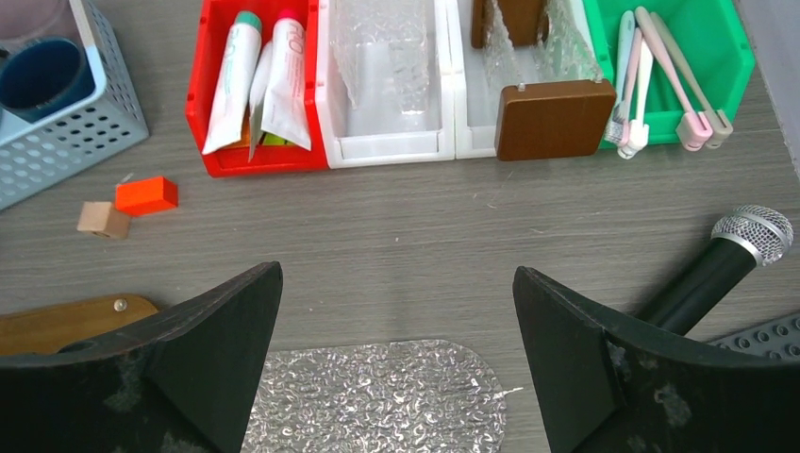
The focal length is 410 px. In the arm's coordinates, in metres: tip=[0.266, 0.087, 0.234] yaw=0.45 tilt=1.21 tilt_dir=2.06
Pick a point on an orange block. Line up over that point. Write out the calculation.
Orange block: pixel (145, 197)
Going straight down, the gripper lands at: (427, 328)
Error right in the image: about -0.277 m
Error up in the image: about 0.126 m
Image right, in the arm's axes = (cos(yaw), sin(yaw)) = (cos(0.45), sin(0.45)) = (0.900, 0.435)
Image up, in the arm's axes = (-sin(yaw), cos(yaw)) = (-0.435, 0.900)
Move = error right * image right + error up * image up = -0.277 * (0.900, 0.435) + 0.126 * (-0.435, 0.900) = (-0.304, -0.007) m
Goal = tip + move = (0.266, 0.087) + (-0.304, -0.007) = (-0.038, 0.080) m
Length of the move = sqrt((-0.304)^2 + (-0.007)^2) = 0.304 m
Lined up already (within 0.02 m)? 0.304 >= 0.02, so no
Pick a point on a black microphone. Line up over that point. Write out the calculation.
Black microphone: pixel (748, 244)
Going straight down, the gripper lands at: (427, 328)
Error right in the image: about 0.256 m
Error up in the image: about 0.057 m
Image right, in the arm's axes = (cos(yaw), sin(yaw)) = (cos(0.45), sin(0.45)) = (0.900, 0.435)
Image up, in the arm's axes = (-sin(yaw), cos(yaw)) = (-0.435, 0.900)
Move = error right * image right + error up * image up = 0.256 * (0.900, 0.435) + 0.057 * (-0.435, 0.900) = (0.206, 0.163) m
Goal = tip + move = (0.266, 0.087) + (0.206, 0.163) = (0.472, 0.250) m
Length of the move = sqrt(0.206^2 + 0.163^2) = 0.263 m
Lined up already (within 0.02 m)? 0.263 >= 0.02, so no
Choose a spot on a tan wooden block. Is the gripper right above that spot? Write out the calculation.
Tan wooden block: pixel (104, 222)
Going straight down, the gripper lands at: (427, 328)
Error right in the image: about -0.313 m
Error up in the image: about 0.100 m
Image right, in the arm's axes = (cos(yaw), sin(yaw)) = (cos(0.45), sin(0.45)) = (0.900, 0.435)
Image up, in the arm's axes = (-sin(yaw), cos(yaw)) = (-0.435, 0.900)
Move = error right * image right + error up * image up = -0.313 * (0.900, 0.435) + 0.100 * (-0.435, 0.900) = (-0.325, -0.046) m
Goal = tip + move = (0.266, 0.087) + (-0.325, -0.046) = (-0.059, 0.041) m
Length of the move = sqrt((-0.325)^2 + (-0.046)^2) = 0.328 m
Lined up (within 0.02 m)? 0.328 >= 0.02, so no
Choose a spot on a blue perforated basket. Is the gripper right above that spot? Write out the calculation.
Blue perforated basket: pixel (51, 148)
Going straight down, the gripper lands at: (427, 328)
Error right in the image: about -0.367 m
Error up in the image: about 0.171 m
Image right, in the arm's axes = (cos(yaw), sin(yaw)) = (cos(0.45), sin(0.45)) = (0.900, 0.435)
Image up, in the arm's axes = (-sin(yaw), cos(yaw)) = (-0.435, 0.900)
Move = error right * image right + error up * image up = -0.367 * (0.900, 0.435) + 0.171 * (-0.435, 0.900) = (-0.405, -0.006) m
Goal = tip + move = (0.266, 0.087) + (-0.405, -0.006) = (-0.139, 0.081) m
Length of the move = sqrt((-0.405)^2 + (-0.006)^2) = 0.405 m
Lined up (within 0.02 m)? 0.405 >= 0.02, so no
